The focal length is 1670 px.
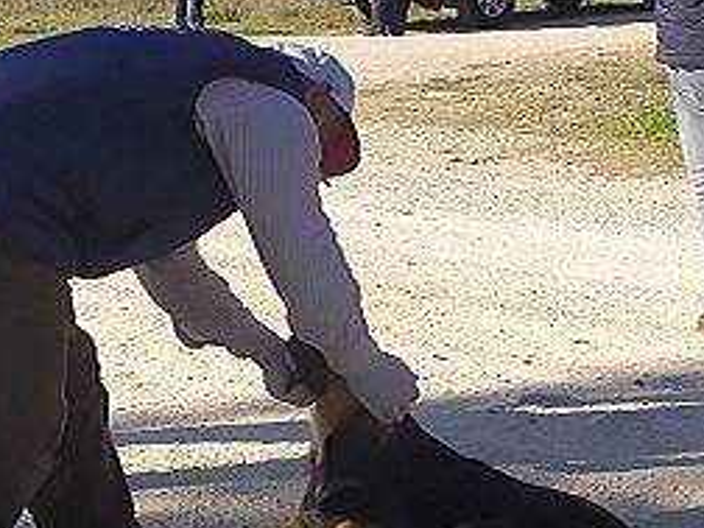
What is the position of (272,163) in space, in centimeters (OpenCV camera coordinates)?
(-14, -18, 297)

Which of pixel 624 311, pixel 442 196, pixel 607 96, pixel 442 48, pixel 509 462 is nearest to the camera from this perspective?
pixel 509 462

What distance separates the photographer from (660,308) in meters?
6.00

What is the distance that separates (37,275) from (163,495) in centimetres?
140

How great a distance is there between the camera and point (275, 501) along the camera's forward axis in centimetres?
429

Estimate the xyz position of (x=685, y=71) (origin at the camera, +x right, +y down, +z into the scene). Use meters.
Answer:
(1.10, -0.63, 5.43)

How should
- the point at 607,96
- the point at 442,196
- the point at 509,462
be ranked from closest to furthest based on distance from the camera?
1. the point at 509,462
2. the point at 442,196
3. the point at 607,96

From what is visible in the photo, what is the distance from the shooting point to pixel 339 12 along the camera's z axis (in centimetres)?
2041

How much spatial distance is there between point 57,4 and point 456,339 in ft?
56.3

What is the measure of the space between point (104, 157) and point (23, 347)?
41 cm

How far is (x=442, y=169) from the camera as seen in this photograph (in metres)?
9.13

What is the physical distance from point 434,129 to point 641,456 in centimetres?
633

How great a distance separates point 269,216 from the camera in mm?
2989

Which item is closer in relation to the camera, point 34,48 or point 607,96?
point 34,48

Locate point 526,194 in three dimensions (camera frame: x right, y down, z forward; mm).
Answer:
(870, -348, 8282)

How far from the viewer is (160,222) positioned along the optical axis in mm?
3106

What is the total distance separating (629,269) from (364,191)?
84.9 inches

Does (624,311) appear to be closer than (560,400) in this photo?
No

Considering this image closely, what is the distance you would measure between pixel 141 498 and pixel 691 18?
7.81 feet

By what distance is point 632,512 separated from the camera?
4.12 metres

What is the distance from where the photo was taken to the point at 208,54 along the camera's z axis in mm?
3095

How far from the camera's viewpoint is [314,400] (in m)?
3.54

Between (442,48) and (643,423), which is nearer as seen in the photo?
(643,423)
